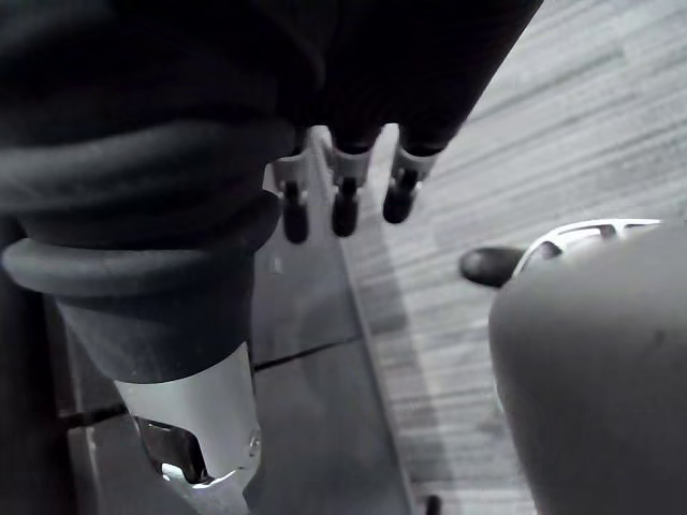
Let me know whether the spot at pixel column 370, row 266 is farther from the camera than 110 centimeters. no
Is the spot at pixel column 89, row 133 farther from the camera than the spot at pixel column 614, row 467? no
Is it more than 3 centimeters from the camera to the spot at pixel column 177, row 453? yes
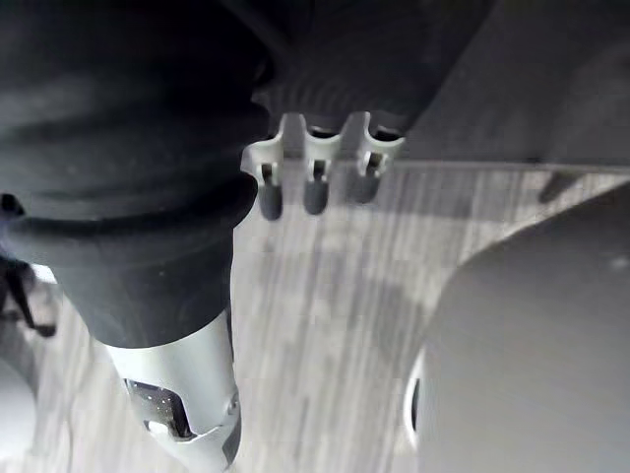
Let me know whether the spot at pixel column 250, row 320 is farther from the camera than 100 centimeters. no
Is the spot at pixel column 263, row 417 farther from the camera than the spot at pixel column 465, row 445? yes
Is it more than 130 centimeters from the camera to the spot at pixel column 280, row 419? no
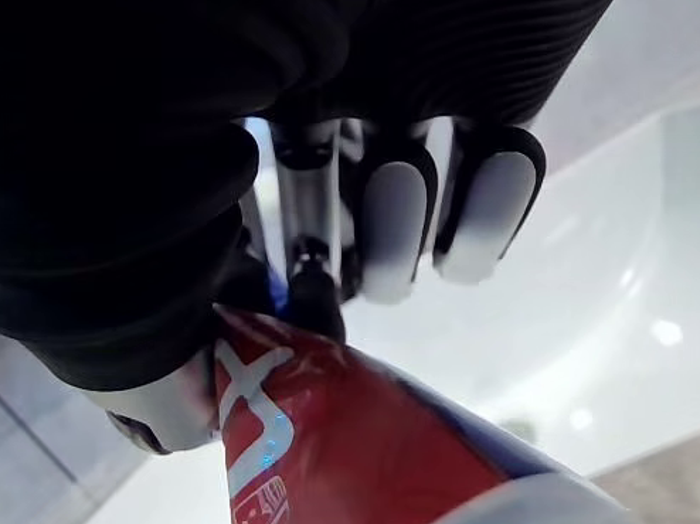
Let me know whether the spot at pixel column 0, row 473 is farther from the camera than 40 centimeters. yes
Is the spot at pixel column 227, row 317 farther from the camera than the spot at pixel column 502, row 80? yes
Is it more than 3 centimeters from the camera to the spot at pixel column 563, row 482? yes
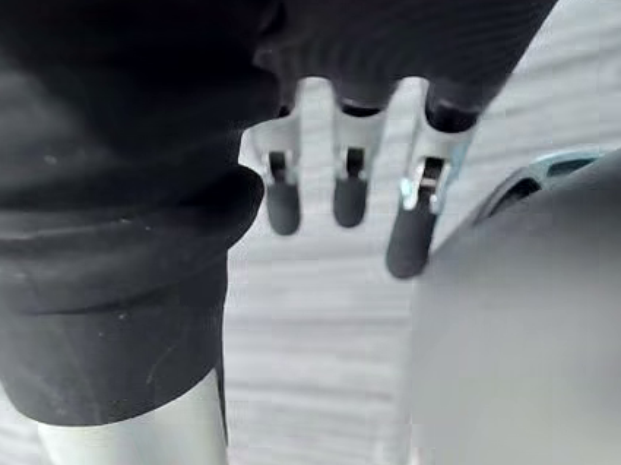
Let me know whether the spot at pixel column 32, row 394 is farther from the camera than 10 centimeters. no
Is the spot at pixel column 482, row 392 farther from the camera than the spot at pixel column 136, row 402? yes
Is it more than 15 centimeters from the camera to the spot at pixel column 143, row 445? no
